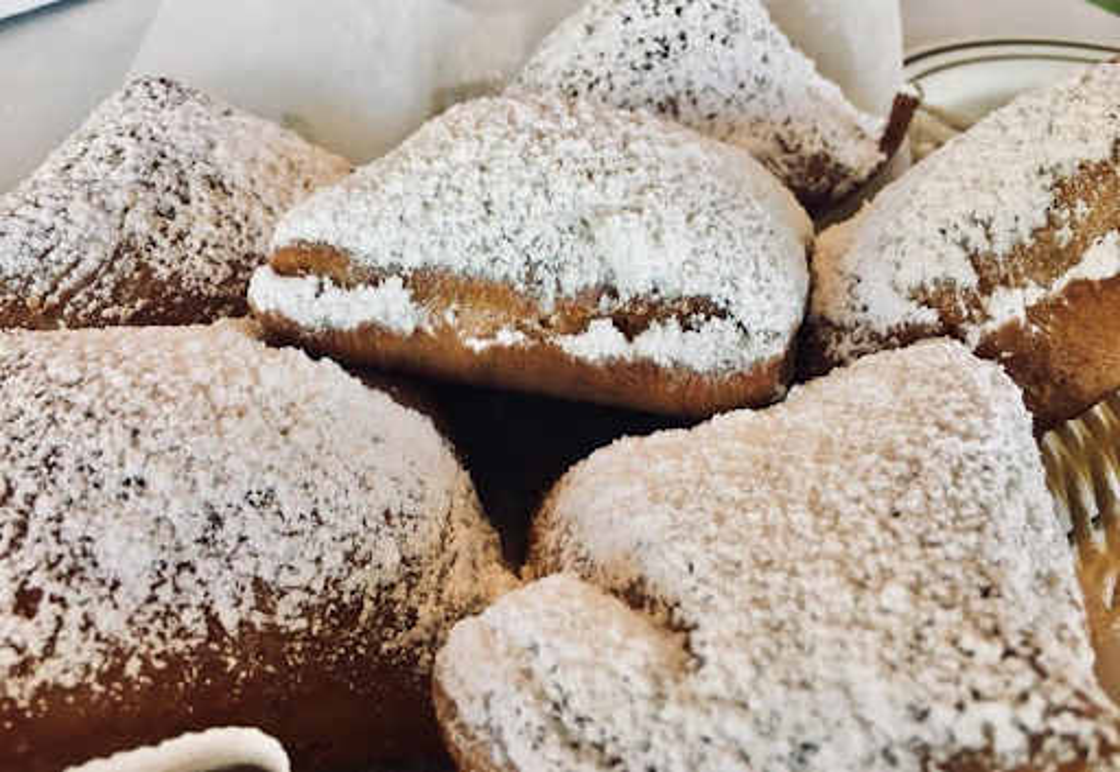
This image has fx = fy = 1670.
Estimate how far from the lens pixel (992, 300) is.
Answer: 10.5 inches
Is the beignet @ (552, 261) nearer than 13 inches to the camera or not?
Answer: Yes
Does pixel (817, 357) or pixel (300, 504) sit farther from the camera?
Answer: Pixel (817, 357)
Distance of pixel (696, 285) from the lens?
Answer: 10.4 inches
